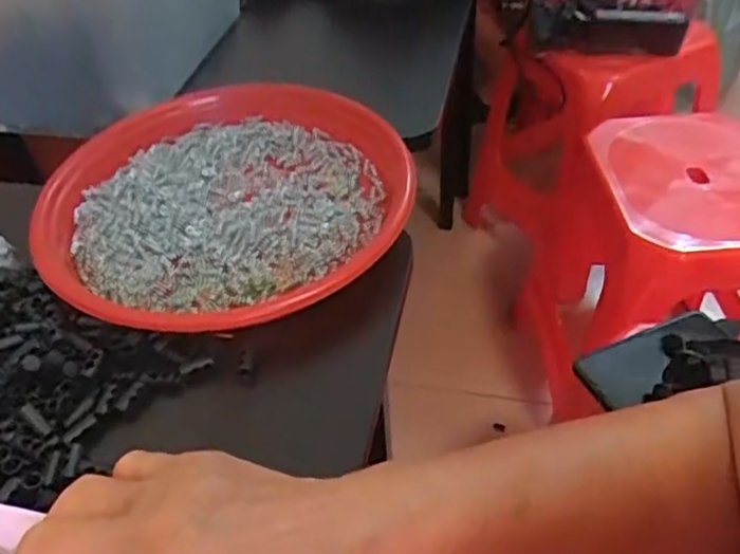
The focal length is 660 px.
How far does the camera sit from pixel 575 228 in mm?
1256

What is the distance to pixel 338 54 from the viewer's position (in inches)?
32.61

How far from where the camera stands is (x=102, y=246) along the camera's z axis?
16.42 inches

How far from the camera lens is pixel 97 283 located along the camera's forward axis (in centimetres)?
39.5

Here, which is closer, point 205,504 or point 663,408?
point 205,504

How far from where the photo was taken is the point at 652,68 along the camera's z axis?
1116mm

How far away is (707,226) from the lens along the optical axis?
0.81 m

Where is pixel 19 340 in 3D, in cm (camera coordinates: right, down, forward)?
(-18.2, 3.3, 34.6)

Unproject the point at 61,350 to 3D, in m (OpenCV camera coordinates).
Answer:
(-0.161, 0.038, 0.347)

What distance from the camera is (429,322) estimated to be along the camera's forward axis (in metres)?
1.75

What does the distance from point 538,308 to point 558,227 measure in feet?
1.17

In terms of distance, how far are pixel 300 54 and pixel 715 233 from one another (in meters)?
0.57

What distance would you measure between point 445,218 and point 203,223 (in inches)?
47.38

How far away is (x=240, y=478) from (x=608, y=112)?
42.74 inches

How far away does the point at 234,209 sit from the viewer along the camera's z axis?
434 mm

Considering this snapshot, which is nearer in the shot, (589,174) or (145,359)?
(145,359)

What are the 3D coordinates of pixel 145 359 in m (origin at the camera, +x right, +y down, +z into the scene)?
(-0.120, 0.044, 0.356)

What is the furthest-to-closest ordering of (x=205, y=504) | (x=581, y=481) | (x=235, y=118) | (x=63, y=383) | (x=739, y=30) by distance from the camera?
(x=739, y=30) → (x=235, y=118) → (x=63, y=383) → (x=581, y=481) → (x=205, y=504)

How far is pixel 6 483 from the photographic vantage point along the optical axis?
300 millimetres

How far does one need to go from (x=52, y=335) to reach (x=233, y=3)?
0.40m

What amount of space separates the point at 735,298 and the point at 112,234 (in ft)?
2.50

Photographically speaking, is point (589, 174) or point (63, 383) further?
point (589, 174)

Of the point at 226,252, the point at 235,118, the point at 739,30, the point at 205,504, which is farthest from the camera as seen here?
the point at 739,30
